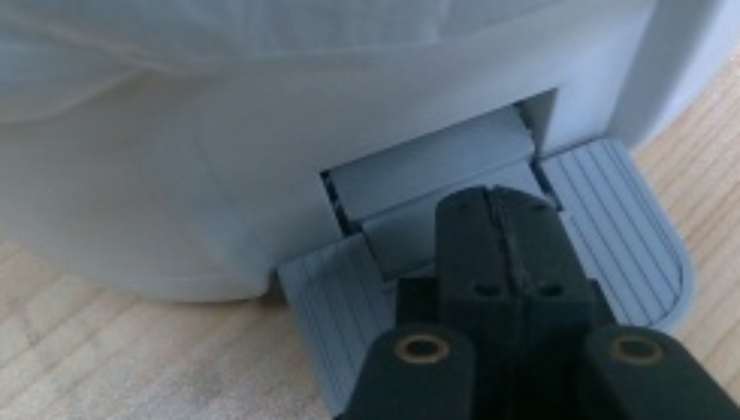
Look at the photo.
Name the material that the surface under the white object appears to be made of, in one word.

Wood

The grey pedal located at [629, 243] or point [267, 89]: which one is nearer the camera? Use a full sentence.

Measured from the camera, the closer of the grey pedal located at [629, 243] and point [267, 89] is point [267, 89].

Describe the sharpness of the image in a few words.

Slightly blurry and soft.

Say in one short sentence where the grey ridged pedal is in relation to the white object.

The grey pedal sticks out from the bottom of the white object.

